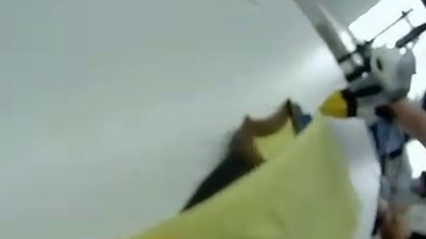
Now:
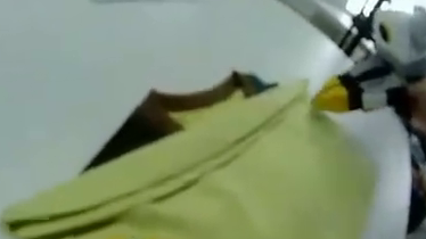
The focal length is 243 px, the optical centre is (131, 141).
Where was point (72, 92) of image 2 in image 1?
[169, 96]
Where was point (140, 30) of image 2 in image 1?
[213, 27]
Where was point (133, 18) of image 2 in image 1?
[204, 9]
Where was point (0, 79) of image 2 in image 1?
[81, 54]
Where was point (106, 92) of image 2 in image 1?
[199, 103]
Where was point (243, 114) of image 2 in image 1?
[292, 147]
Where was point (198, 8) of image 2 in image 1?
[251, 11]
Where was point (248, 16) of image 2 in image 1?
[285, 29]
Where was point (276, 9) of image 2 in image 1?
[302, 23]
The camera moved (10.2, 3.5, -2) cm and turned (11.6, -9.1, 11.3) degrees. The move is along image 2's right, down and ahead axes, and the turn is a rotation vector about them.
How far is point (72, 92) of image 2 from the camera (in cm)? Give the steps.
Same point in image 1: (169, 96)
Lens distortion: small
Corrected for the turn = (169, 96) rotated by (-11.6, 9.1, -11.3) degrees = (204, 134)
Shift in x = 204 - 72 = 132 px
Pixels from centre = 204 - 131 = 73 px
Depth = (focal length · move right - pixels from centre · move ahead) / shift = (243 · 10.2 - 73 · (-2)) / 132 = (2478.6 - (-146)) / 132 = 2624.6 / 132 = 19.9 cm
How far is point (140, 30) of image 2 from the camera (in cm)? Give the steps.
Same point in image 1: (213, 27)
Lens distortion: too large to triangulate
Estimated depth ≈ 27.8 cm
